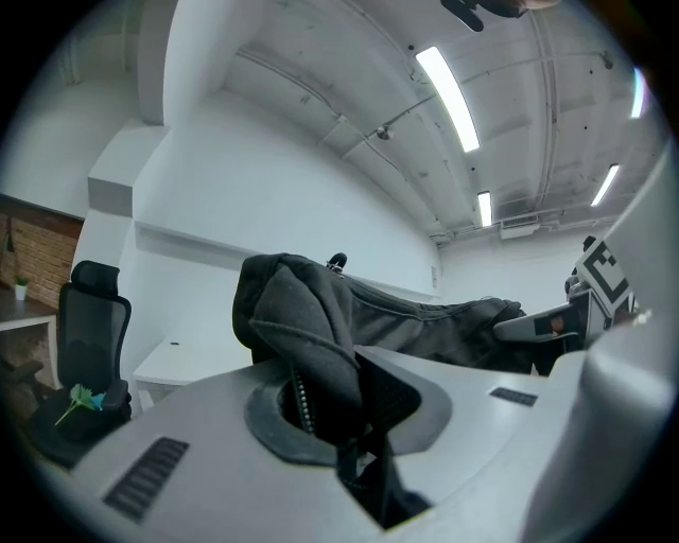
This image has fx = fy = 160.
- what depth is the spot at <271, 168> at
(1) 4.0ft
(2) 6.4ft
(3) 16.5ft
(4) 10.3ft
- (1)
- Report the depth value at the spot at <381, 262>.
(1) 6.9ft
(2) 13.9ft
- (1)
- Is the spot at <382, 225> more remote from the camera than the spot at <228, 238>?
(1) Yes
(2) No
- (1)
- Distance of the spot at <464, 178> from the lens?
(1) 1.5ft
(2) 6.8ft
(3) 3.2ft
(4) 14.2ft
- (2)
